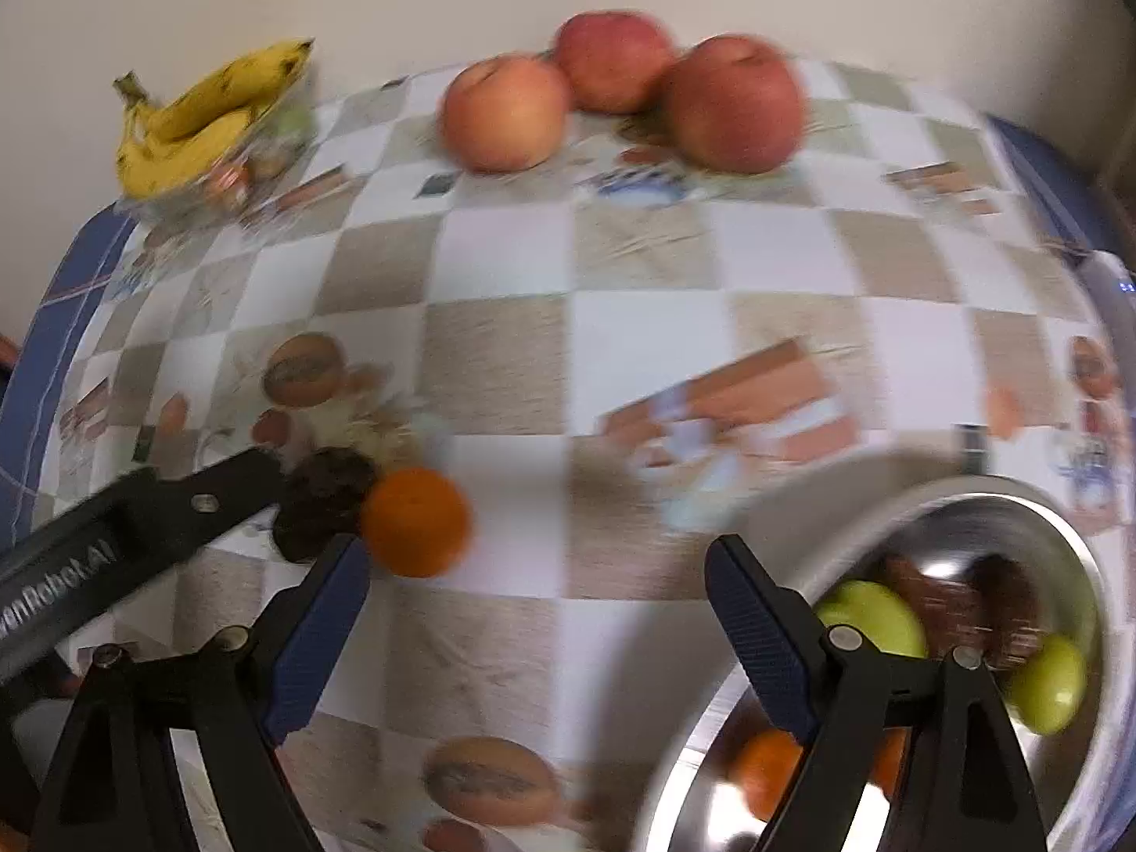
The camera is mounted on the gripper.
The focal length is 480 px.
Prompt: Judging by the image, which way, down or up, should the metal bowl seen at <699, 803> go to reach the larger green fruit seen at <864, 605>?
Response: Up.

Prompt: Moving the metal bowl seen at <699, 803> toward the small orange seen at <416, 517>: is that a move to the left or to the right in this view?
Response: Left.

Prompt: Is the larger green fruit seen at <864, 605> found to the left or right of the small orange seen at <416, 517> in this wrist-cam image?
Response: Right.

Prompt: If someone slid the small orange seen at <416, 517> over to the metal bowl seen at <699, 803>, would it travel up or down in the frame?
Response: Down.

